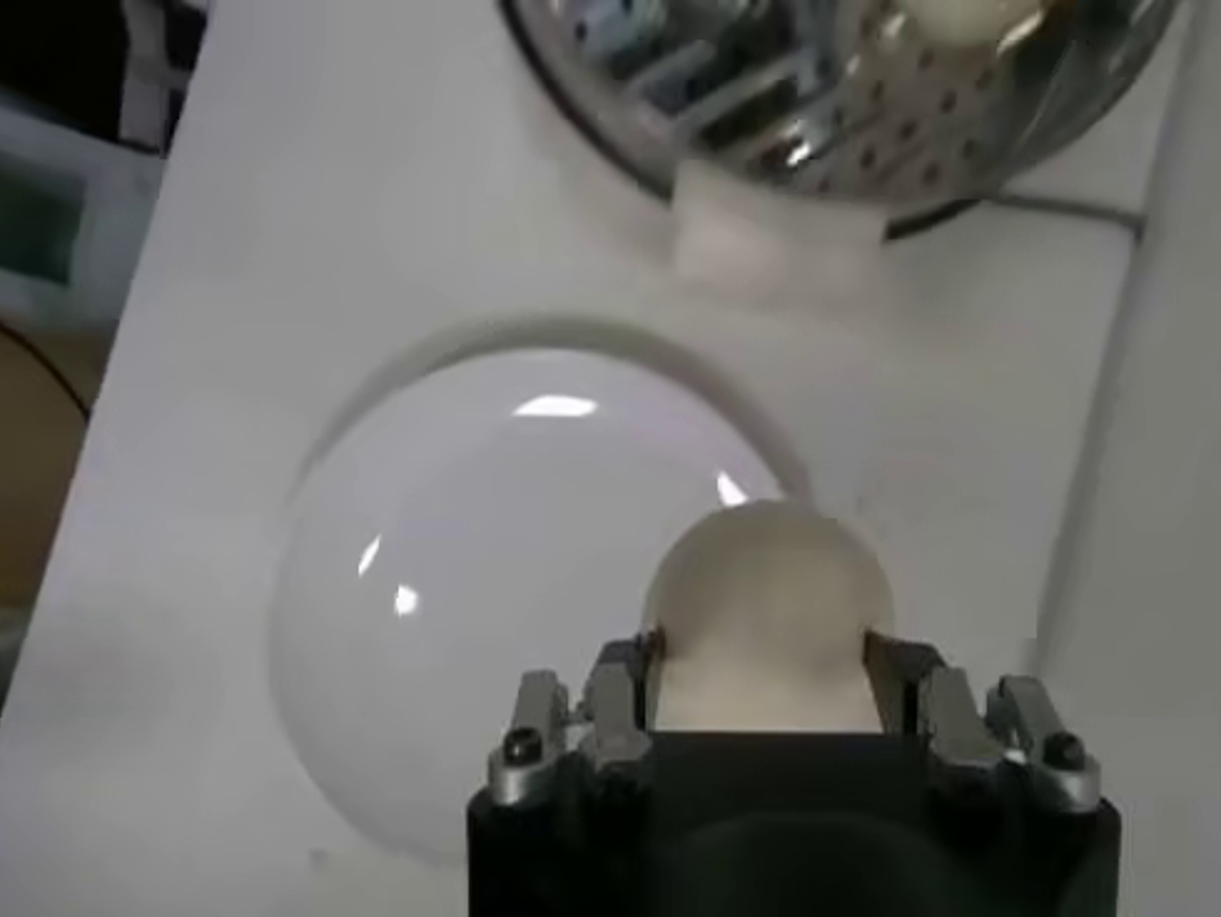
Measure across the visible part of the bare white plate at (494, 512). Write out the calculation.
Actual size ≈ 29.5 cm
Edge pixels: (301, 758), (644, 370)
Size in the image = sqrt((644 - 301)^2 + (758 - 370)^2) = 518 px
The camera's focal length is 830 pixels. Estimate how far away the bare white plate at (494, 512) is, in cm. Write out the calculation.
Depth = focal length * actual size / size in the image = 830 * 29.5 / 518 = 47.3 cm
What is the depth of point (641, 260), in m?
0.51
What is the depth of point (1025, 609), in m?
0.56
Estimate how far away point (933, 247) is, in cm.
54.1
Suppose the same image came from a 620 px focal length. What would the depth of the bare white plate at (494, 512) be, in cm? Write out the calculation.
Depth = focal length * actual size / size in the image = 620 * 29.5 / 518 = 35.3 cm
